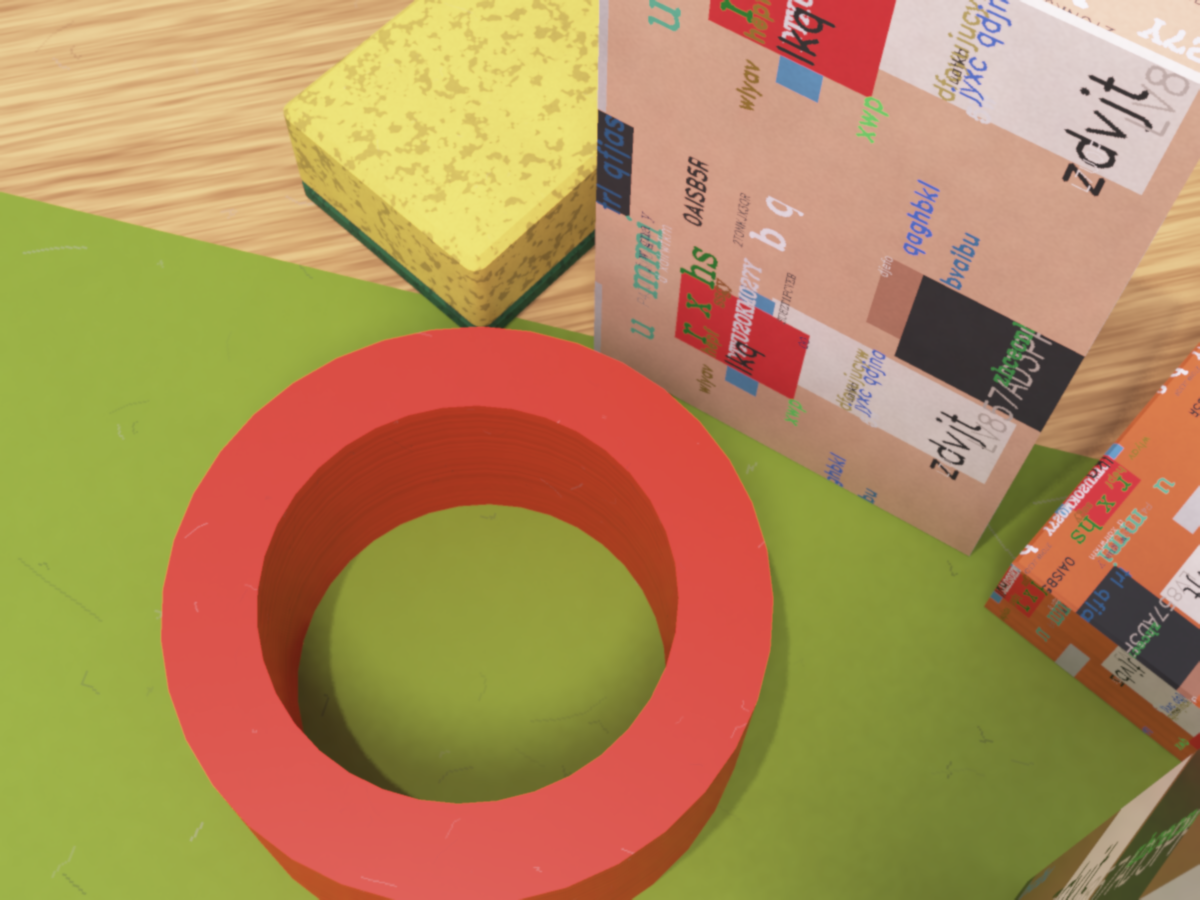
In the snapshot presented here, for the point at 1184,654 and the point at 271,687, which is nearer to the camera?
the point at 271,687

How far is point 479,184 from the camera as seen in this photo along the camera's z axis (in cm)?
35.5

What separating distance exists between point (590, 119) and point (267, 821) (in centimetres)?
16.5

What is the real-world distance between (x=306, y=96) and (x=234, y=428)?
0.244 feet

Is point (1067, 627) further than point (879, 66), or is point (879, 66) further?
point (1067, 627)

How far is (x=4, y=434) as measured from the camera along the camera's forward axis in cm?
36.7

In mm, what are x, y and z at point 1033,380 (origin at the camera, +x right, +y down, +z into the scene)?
(75, -12, 288)

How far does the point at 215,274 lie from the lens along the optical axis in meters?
0.384

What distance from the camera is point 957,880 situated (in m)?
0.328

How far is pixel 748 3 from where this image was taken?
0.249 m

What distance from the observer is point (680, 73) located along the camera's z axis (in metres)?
0.272

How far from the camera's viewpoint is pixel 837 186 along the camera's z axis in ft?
0.898

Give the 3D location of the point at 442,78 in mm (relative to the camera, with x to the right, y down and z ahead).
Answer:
(-35, -82, 367)

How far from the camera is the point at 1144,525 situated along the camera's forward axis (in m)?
0.331

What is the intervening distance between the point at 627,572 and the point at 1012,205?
0.132 metres

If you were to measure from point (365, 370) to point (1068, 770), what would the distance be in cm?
16.2

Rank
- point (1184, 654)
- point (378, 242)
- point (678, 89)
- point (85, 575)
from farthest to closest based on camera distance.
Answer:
point (378, 242) > point (85, 575) > point (1184, 654) > point (678, 89)
